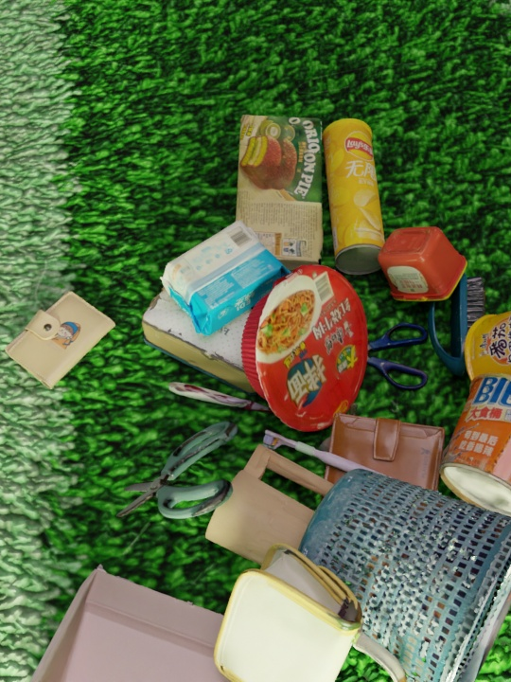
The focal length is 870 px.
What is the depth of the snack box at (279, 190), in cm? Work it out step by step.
Edges: (287, 117), (287, 266)
Real size across the view: about 20.1 cm
Size in the image = 266 - 117 = 149 px
Depth = focal length * real size / size in the image = 870 * 20.1 / 149 = 117.4 cm
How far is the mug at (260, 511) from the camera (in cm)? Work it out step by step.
Edges: (292, 462), (241, 556)
Real size across the view: about 11.8 cm
Size in the image = sqrt((292 - 241)^2 + (556 - 462)^2) = 107 px
Depth = focal length * real size / size in the image = 870 * 11.8 / 107 = 95.9 cm
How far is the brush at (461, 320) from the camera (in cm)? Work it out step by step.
Edges: (479, 276), (450, 371)
Real size across the view: about 12.5 cm
Size in the image = sqrt((479 - 450)^2 + (371 - 276)^2) = 99 px
Depth = focal length * real size / size in the image = 870 * 12.5 / 99 = 109.8 cm
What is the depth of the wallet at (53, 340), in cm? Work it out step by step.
Edges: (91, 304), (26, 370)
Real size across the view: about 11.5 cm
Size in the image = sqrt((91 - 26)^2 + (370 - 304)^2) = 93 px
Depth = focal length * real size / size in the image = 870 * 11.5 / 93 = 107.6 cm
